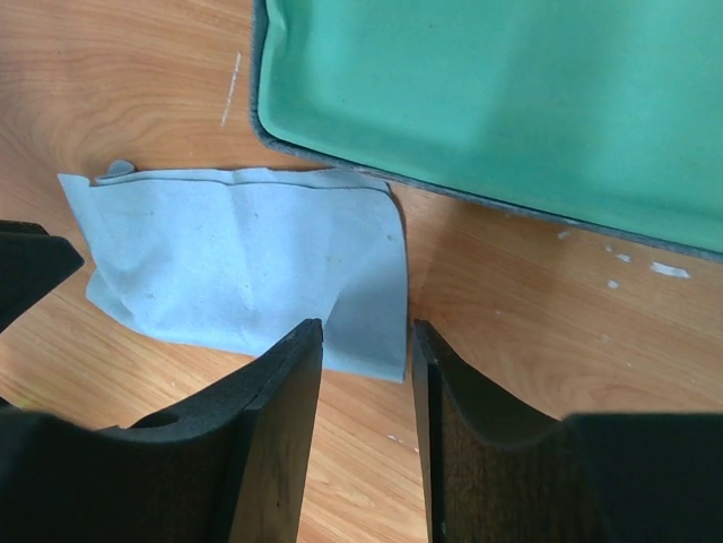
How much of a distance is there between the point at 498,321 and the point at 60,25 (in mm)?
175

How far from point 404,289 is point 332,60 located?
6.7cm

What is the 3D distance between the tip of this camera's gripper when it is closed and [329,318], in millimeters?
17

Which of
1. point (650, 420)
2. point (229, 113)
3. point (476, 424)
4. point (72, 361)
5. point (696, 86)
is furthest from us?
point (72, 361)

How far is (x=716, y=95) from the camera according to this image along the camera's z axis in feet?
0.321

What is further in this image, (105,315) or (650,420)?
(105,315)

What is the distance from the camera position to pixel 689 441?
0.102 feet

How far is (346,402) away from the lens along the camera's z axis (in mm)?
175

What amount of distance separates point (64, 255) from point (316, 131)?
107 millimetres

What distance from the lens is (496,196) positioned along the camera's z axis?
0.369 ft

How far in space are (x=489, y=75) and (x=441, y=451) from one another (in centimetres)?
8.7

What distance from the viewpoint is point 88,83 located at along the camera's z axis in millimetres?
172

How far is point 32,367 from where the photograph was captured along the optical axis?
0.844 feet

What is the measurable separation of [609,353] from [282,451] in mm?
90

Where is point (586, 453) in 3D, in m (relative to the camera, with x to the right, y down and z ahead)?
(0.015, 0.012, 0.031)

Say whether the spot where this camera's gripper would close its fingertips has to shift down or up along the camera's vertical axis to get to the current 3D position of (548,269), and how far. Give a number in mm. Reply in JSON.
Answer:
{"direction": "up", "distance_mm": 19}

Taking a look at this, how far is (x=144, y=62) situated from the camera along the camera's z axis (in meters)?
0.159

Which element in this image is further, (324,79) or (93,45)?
(93,45)

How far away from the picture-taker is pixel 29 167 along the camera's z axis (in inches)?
7.93

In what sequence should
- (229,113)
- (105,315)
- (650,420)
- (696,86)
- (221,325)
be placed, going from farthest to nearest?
(105,315), (221,325), (229,113), (696,86), (650,420)

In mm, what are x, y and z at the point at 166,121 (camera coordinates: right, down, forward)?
(-65, -50, 164)

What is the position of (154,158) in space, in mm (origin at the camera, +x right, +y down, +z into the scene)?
(-72, -39, 172)

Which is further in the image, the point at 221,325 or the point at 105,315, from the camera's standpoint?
the point at 105,315

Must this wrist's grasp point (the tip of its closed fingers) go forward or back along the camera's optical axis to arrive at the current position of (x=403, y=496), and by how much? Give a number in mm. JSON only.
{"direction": "forward", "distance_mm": 31}

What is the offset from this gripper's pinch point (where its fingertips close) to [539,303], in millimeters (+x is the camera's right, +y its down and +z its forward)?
(48, -10, -17)

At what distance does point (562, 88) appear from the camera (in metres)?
0.110

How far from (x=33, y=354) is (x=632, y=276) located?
0.892 ft
